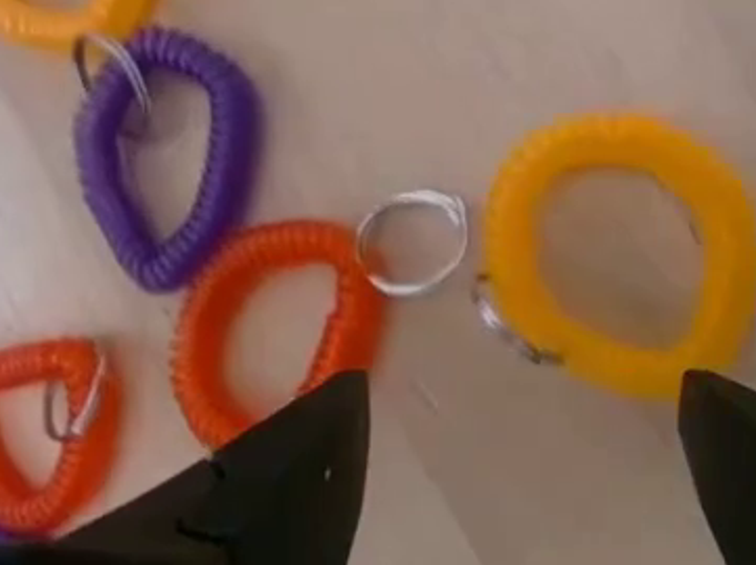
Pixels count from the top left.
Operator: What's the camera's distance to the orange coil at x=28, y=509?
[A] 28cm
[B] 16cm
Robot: [B]
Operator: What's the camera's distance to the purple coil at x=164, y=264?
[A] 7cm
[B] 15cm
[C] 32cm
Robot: [B]
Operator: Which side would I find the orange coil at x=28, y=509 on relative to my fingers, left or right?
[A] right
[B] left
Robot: [B]
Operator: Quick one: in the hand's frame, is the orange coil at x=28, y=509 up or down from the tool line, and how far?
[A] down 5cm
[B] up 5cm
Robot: [A]
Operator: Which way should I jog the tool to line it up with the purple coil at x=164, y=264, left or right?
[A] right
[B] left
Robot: [B]
